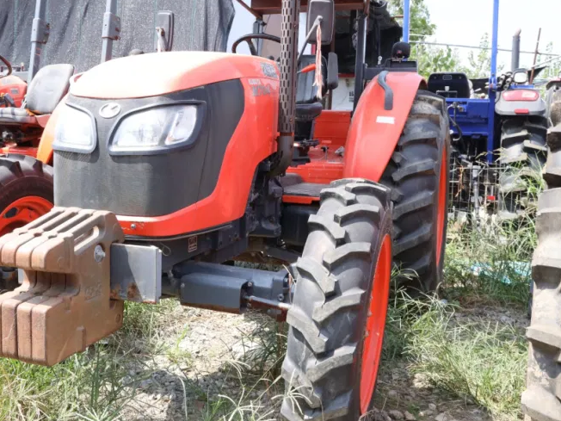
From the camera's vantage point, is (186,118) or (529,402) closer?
(529,402)

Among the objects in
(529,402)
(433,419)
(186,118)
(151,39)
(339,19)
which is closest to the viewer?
(529,402)

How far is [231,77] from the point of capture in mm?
2823

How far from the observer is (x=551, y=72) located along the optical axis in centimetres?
1275

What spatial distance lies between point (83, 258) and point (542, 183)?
4.31 metres

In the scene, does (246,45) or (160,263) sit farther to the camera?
(246,45)

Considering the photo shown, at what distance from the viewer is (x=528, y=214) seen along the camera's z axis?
5.42 meters

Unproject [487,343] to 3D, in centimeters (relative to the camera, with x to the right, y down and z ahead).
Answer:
(110, 70, 379)

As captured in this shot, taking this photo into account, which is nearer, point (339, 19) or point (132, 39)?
point (339, 19)

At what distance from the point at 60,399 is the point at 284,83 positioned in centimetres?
165

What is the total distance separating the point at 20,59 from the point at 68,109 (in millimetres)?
11001

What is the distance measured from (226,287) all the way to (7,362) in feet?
3.29

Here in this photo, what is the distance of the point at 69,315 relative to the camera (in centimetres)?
223

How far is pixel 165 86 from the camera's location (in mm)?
2572

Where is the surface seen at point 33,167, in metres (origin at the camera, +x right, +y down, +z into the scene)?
(-1.27, -0.22, 3.43)

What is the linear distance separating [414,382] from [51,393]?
174 centimetres

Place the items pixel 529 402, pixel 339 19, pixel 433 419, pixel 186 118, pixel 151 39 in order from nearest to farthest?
pixel 529 402
pixel 186 118
pixel 433 419
pixel 339 19
pixel 151 39

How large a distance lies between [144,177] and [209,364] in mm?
1387

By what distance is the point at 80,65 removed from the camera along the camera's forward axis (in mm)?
11729

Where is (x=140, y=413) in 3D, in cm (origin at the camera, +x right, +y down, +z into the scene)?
(-61, 89, 299)

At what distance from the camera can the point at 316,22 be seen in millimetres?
3243

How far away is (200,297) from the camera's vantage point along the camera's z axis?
267 centimetres

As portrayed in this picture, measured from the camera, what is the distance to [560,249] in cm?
238
